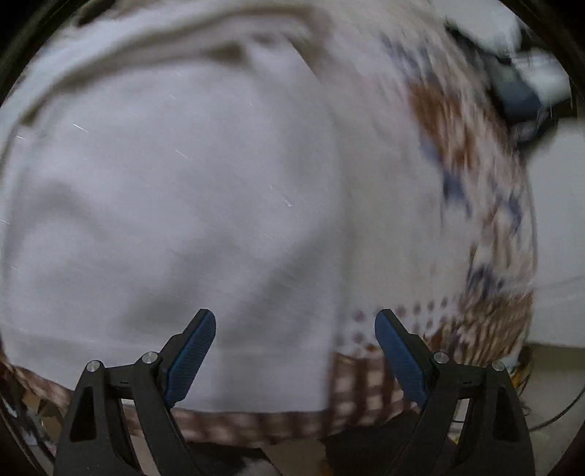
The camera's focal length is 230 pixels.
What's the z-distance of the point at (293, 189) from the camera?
163 mm
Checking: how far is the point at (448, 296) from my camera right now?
193 mm
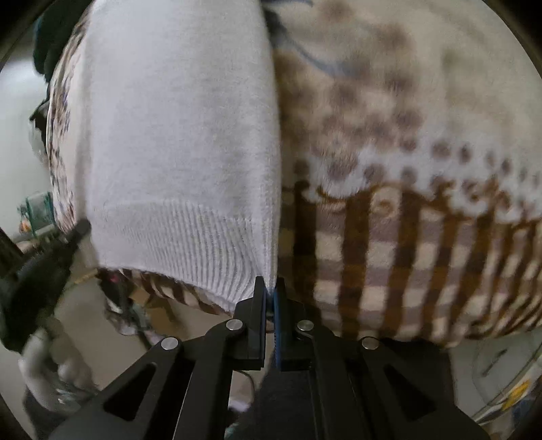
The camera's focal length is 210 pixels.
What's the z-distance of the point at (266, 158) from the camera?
105 mm
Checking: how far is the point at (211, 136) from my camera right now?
112 mm
